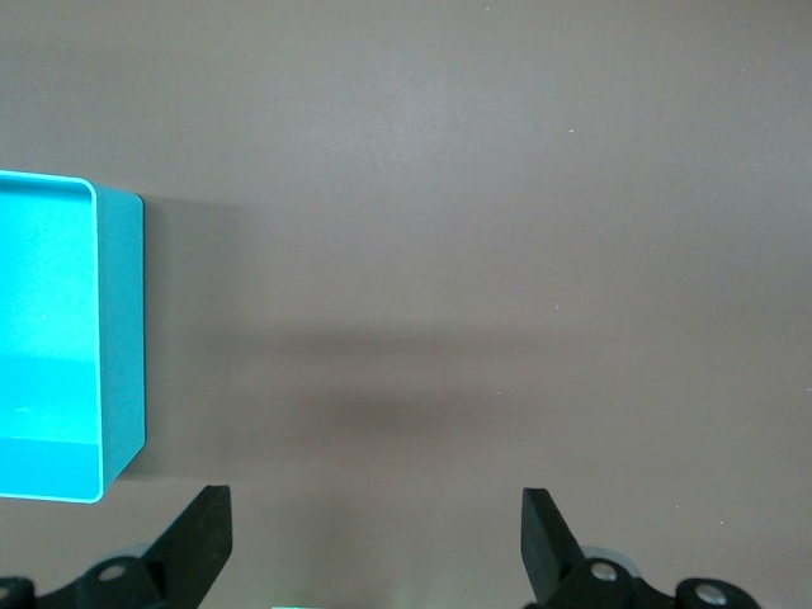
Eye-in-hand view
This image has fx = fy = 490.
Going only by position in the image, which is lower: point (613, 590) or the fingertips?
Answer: point (613, 590)
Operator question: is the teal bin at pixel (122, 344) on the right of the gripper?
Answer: nope
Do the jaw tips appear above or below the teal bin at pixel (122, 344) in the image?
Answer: below
